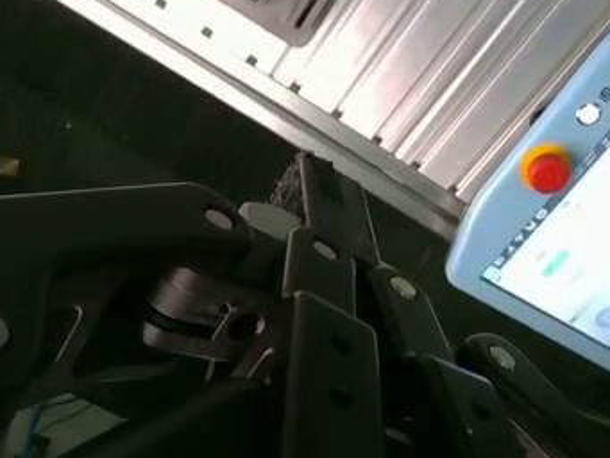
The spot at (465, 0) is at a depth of 53 cm.
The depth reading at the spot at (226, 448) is 8 cm.
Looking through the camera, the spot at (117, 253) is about 10 cm away.
